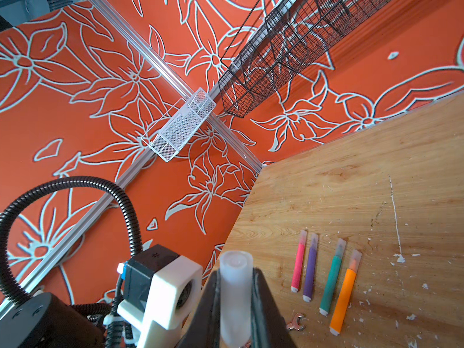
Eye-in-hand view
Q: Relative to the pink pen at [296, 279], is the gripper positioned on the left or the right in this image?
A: left
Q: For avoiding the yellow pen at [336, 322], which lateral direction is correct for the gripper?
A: left
